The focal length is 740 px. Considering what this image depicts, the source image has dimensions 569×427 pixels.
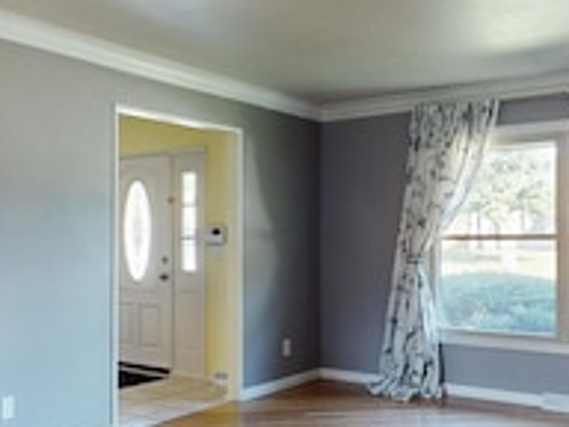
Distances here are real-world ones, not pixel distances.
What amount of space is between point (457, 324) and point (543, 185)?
1.30 metres

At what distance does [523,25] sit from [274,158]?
252 centimetres

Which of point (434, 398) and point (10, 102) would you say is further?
point (434, 398)

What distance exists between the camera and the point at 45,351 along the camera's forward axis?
4249mm

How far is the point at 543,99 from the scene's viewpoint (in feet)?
18.5

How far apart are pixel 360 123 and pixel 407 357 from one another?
2049 millimetres

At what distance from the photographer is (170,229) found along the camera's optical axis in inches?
265

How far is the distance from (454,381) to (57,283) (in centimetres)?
331

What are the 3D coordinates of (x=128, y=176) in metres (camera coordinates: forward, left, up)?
(7.00, 1.51, 0.34)

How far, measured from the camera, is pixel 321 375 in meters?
6.66

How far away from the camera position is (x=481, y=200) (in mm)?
5979

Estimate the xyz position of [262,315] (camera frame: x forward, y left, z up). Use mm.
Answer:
(6067, 204, -856)

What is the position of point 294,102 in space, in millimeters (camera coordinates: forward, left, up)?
(6339, -65, 934)

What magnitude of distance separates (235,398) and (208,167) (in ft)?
6.52

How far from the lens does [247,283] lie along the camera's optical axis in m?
5.92

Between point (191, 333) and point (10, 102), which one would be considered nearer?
point (10, 102)

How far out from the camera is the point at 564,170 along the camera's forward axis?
5.58 m

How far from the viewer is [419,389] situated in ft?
19.4

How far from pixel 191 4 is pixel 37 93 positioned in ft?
3.62

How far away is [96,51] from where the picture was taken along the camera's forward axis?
453cm
